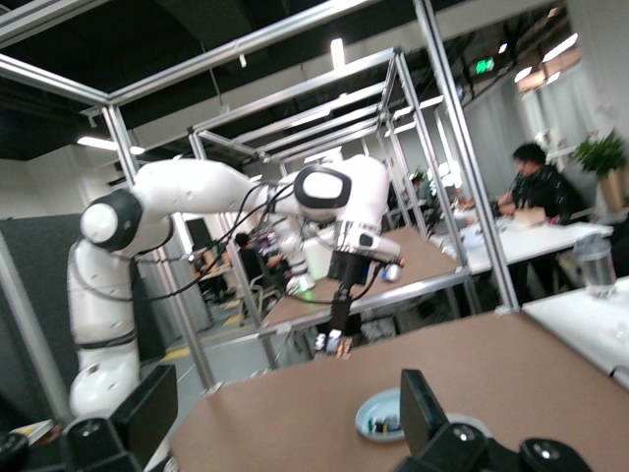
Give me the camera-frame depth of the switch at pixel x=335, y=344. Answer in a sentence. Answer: It's roughly 73.0 centimetres from the lens.
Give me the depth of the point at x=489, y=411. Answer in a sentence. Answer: It's roughly 83.2 centimetres from the lens.
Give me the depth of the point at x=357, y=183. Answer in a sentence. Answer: It's roughly 71.8 centimetres from the lens.
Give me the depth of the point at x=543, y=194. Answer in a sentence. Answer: It's roughly 244.3 centimetres from the lens.
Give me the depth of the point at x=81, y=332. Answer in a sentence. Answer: It's roughly 66.1 centimetres from the lens.
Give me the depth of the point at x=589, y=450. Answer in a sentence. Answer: It's roughly 65.5 centimetres from the lens.
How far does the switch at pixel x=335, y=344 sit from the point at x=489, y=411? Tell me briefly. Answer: Estimated: 40.2 centimetres.
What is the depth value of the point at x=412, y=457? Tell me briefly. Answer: About 9.2 centimetres from the camera.
